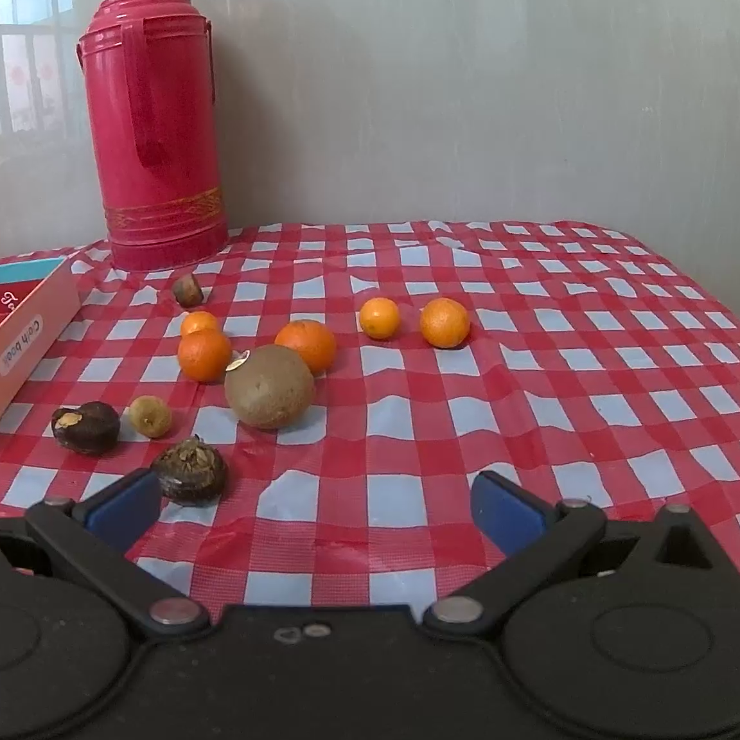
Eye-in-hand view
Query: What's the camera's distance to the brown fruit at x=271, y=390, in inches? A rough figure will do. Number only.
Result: 11
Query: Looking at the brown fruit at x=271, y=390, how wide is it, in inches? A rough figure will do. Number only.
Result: 2
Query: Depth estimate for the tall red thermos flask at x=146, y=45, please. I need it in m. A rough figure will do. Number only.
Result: 0.36
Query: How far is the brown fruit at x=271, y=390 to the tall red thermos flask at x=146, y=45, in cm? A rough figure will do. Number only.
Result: 35
